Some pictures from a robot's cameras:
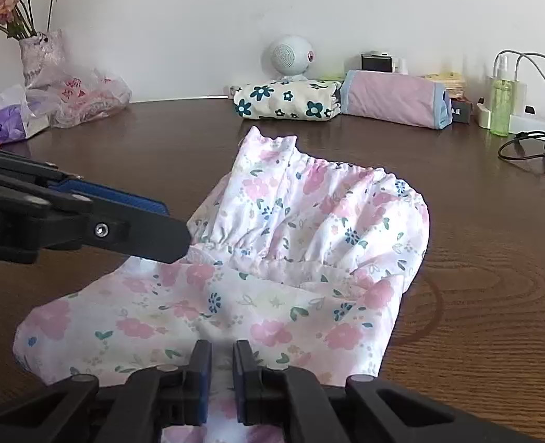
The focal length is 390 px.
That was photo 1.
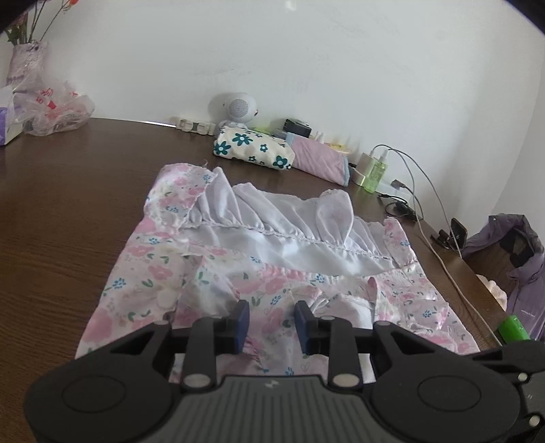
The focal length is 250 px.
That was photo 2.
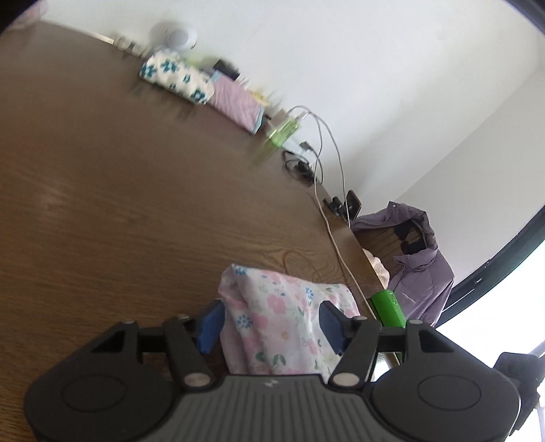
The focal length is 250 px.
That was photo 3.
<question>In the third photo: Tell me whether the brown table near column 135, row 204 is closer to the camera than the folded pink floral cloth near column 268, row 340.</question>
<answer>No.</answer>
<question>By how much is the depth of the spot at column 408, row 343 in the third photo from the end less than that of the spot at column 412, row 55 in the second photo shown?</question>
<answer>0.346 metres.</answer>
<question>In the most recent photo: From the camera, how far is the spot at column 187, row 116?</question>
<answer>0.384 metres.</answer>
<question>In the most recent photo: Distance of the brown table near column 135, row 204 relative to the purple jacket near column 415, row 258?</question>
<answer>0.943 metres.</answer>
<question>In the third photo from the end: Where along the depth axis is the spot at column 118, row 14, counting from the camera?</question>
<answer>0.830 metres.</answer>
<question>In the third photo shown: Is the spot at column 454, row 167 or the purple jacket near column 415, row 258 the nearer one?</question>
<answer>The purple jacket near column 415, row 258.</answer>
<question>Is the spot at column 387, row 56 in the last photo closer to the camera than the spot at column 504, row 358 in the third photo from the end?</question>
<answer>No.</answer>
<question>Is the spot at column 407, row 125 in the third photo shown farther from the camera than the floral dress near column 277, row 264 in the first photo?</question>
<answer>Yes.</answer>
